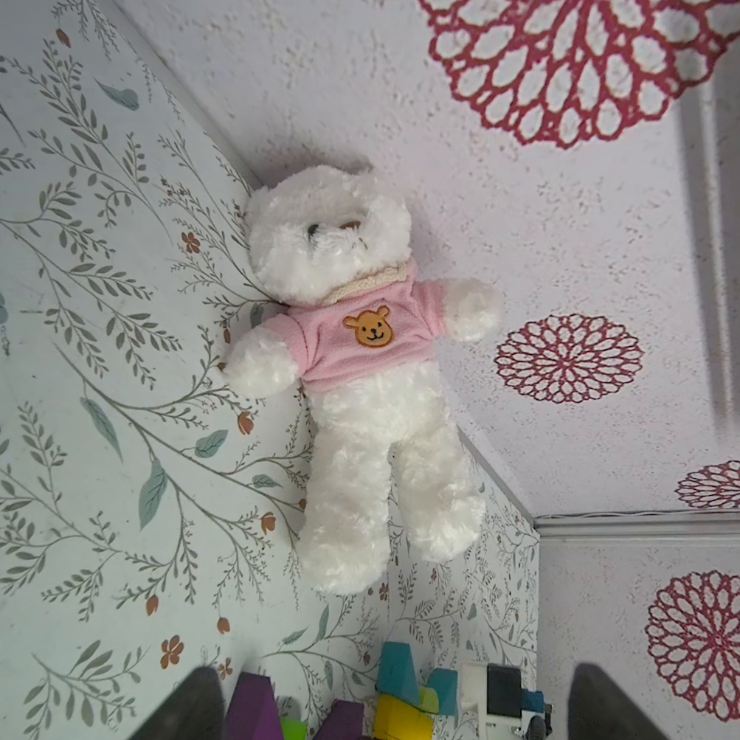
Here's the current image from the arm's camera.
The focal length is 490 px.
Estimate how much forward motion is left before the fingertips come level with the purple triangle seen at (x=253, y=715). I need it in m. It's 0.14 meters.
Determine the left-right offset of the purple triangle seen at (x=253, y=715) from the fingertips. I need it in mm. For the purple triangle seen at (x=253, y=715): 96 millimeters left.
